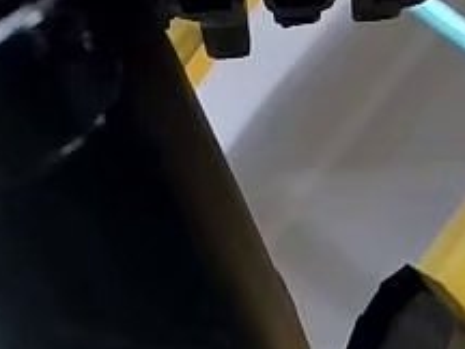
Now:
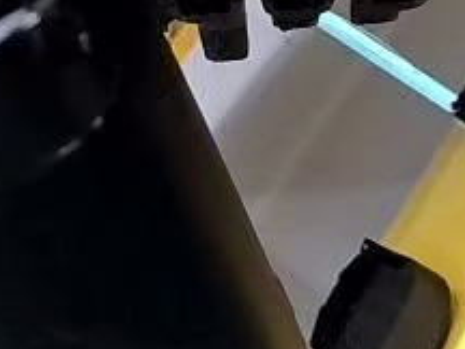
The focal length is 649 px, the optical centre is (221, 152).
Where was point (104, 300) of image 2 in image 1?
on the gripper
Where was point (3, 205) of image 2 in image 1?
on the gripper
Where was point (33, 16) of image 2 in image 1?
on the gripper
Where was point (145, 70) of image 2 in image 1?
on the gripper
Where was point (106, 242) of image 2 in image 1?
on the gripper
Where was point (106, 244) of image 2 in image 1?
on the gripper
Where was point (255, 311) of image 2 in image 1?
on the gripper
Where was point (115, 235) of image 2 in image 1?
on the gripper
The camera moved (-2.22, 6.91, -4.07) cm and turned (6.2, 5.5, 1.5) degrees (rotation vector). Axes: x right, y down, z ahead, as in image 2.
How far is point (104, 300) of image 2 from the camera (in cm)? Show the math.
Same point in image 1: it moves with the camera, so can't triangulate
Estimated depth ≈ 6.5 cm
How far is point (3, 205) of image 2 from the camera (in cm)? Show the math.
Same point in image 1: it moves with the camera, so can't triangulate
Estimated depth ≈ 6.1 cm
